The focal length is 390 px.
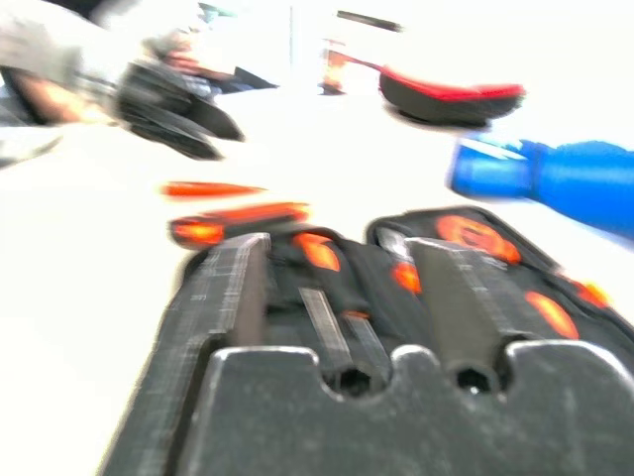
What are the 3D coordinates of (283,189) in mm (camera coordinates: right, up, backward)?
(-27, 45, -376)

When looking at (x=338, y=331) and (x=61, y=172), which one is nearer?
(x=338, y=331)

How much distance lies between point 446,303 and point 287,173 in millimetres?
338

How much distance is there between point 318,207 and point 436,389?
30.1 centimetres

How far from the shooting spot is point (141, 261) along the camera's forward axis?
0.968 feet

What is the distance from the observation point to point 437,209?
36.2 centimetres

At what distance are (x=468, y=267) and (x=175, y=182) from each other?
349 millimetres

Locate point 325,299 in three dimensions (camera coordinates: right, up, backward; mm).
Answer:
(9, -42, -263)

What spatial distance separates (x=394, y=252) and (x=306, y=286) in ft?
0.26

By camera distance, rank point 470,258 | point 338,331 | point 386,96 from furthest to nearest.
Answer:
1. point 386,96
2. point 338,331
3. point 470,258

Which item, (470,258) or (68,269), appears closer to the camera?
(470,258)

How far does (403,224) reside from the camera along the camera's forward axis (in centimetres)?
34.0

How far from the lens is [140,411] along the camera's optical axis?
2.39 inches

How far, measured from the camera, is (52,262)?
0.950 ft

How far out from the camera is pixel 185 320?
66 mm

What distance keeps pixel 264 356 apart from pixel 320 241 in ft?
0.82

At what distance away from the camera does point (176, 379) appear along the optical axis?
64 mm

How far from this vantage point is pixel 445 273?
83mm

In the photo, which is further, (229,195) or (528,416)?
(229,195)

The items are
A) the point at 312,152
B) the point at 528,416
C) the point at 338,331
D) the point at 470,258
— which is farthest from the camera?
the point at 312,152

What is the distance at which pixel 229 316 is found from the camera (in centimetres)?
6.6

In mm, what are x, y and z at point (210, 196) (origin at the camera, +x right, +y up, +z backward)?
(-95, 38, -366)

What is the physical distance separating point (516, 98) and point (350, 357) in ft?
1.74
